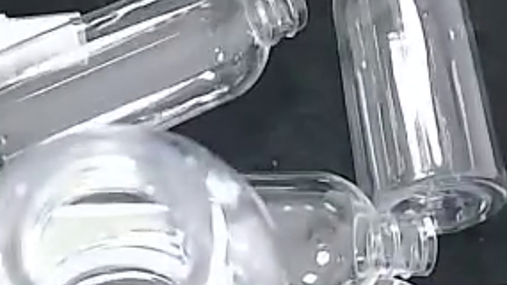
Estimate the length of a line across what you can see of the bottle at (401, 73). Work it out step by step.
Real size ≈ 4.1 cm
Endpoints: (344, 87), (477, 56)
Size in pixels = sqrt((477 - 344)^2 + (87 - 56)^2) = 137 px
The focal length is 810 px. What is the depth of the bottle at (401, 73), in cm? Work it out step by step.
Depth = focal length * real size / size in pixels = 810 * 4.1 / 137 = 24.2 cm
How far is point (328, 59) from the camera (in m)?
0.28
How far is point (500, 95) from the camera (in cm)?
27.8
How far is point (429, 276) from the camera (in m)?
0.25
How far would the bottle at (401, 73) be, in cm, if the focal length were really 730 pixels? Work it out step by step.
Depth = focal length * real size / size in pixels = 730 * 4.1 / 137 = 21.8 cm
